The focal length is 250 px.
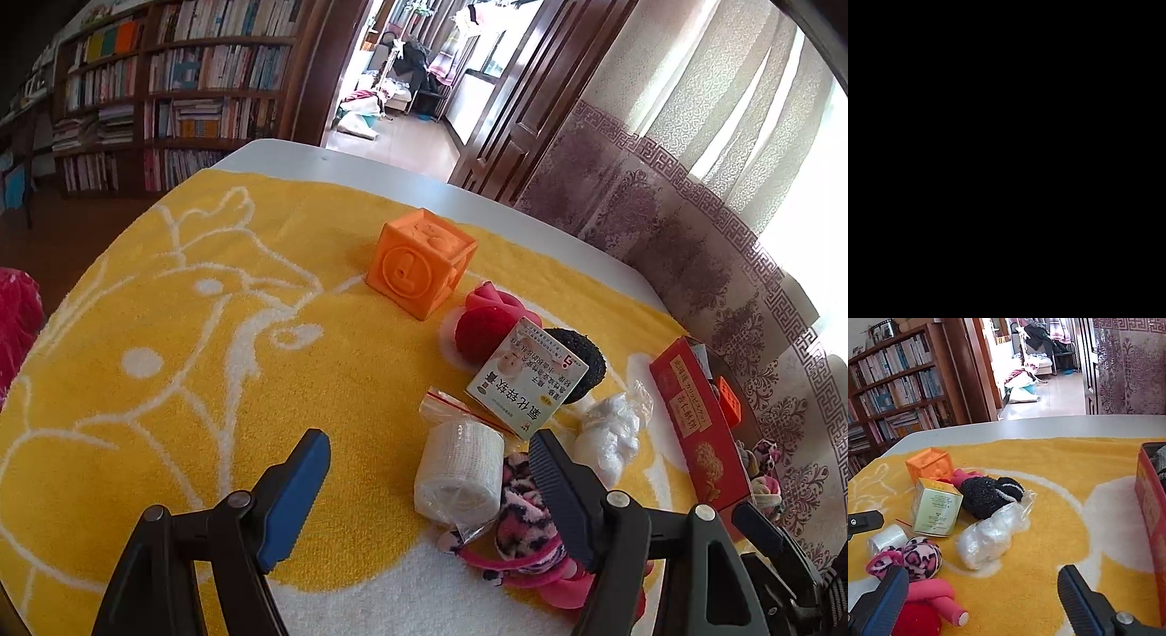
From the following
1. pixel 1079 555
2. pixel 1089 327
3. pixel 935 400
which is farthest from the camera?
pixel 935 400

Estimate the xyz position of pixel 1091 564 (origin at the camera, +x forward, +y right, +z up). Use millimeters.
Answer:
(203, 78, -77)

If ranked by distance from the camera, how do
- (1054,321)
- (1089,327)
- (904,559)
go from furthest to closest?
1. (1054,321)
2. (1089,327)
3. (904,559)

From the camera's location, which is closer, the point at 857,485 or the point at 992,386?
the point at 857,485

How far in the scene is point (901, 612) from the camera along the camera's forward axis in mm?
148

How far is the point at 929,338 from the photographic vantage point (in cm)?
130.4

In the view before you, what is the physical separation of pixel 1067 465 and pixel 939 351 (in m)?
1.413

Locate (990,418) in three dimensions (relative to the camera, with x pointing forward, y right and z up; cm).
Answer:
(183.4, -12.2, 45.3)

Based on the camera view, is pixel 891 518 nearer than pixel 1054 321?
Yes

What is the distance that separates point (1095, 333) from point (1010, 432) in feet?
1.794

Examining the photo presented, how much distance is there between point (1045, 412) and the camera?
269.9 centimetres

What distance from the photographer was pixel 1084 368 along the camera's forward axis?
4.629 ft

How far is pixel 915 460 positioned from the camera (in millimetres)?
366

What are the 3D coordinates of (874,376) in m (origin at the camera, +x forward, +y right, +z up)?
(1.520, -0.953, 0.781)

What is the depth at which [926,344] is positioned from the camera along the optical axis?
136.5 centimetres

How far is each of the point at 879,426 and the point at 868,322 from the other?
2.923 ft

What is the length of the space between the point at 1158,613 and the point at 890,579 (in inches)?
7.55

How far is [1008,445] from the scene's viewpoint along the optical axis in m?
0.455

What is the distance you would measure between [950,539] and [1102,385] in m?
0.805

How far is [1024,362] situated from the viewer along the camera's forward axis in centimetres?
377.5

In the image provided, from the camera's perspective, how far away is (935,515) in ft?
0.812

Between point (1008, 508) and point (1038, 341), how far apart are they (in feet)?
15.143

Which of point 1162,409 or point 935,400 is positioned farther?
point 935,400
